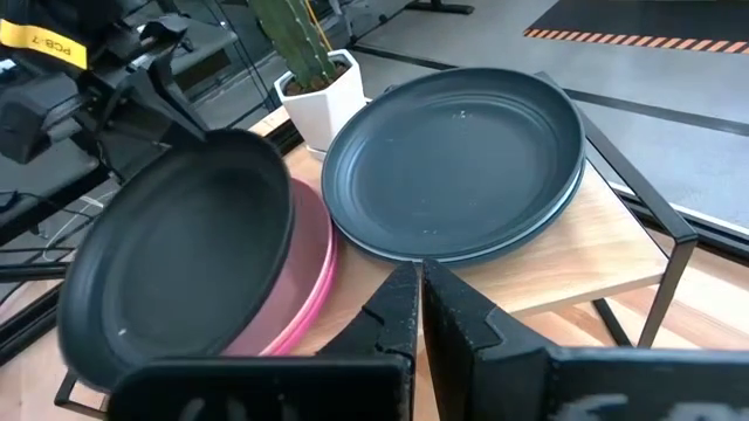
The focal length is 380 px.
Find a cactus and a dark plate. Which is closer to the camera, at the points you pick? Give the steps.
Cactus: at (313, 63), depth ≈ 57.3 cm
Dark plate: at (453, 159), depth ≈ 30.7 cm
Comparison: 30.7 < 57.3
Answer: dark plate
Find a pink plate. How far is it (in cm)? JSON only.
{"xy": [276, 328], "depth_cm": 23.6}
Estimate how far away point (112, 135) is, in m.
0.297
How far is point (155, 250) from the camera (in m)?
0.290
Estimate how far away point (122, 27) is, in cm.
27.9
